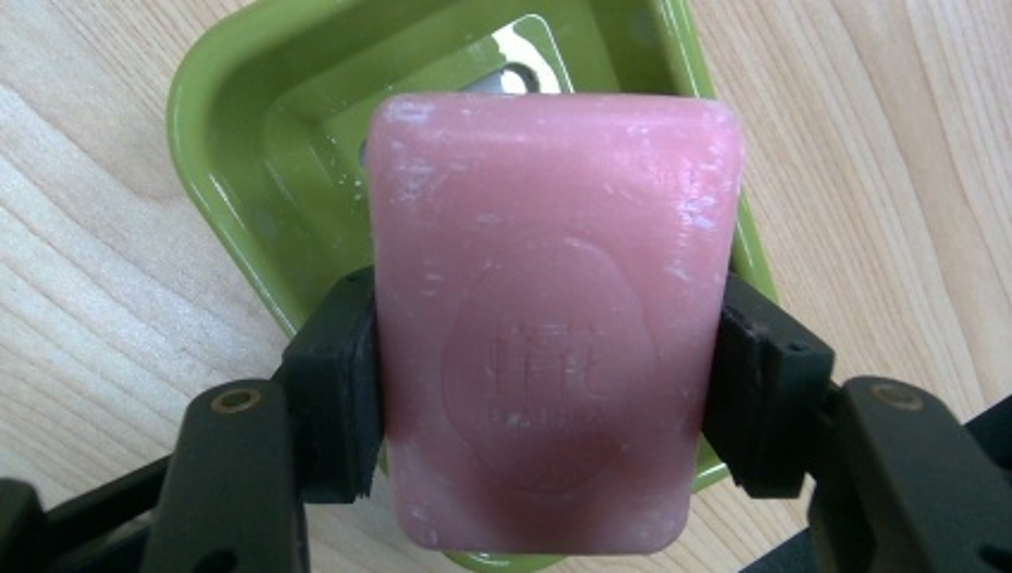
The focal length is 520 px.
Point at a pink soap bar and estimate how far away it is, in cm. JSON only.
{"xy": [552, 196], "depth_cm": 6.6}
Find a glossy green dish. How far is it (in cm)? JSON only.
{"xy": [285, 77], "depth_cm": 9.5}
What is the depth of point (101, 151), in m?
0.12
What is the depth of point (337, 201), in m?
0.12
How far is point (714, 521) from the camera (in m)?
0.17
